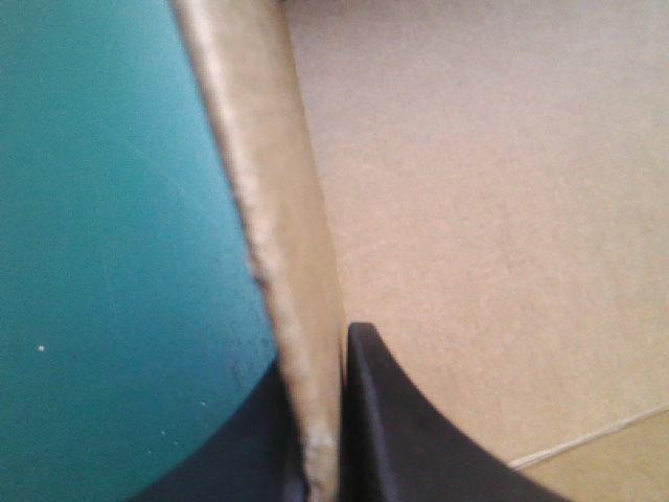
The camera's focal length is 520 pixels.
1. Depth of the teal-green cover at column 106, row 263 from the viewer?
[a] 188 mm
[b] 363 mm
[b] 363 mm
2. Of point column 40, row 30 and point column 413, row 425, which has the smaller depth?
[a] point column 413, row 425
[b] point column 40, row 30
[a] point column 413, row 425
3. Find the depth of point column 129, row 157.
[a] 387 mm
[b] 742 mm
[a] 387 mm
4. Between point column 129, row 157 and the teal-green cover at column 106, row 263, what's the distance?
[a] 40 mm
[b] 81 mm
[b] 81 mm
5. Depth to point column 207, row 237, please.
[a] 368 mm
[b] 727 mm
[a] 368 mm
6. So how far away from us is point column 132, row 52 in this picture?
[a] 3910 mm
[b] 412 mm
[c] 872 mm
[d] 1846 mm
[b] 412 mm
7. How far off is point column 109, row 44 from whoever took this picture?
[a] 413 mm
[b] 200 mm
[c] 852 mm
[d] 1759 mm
[a] 413 mm
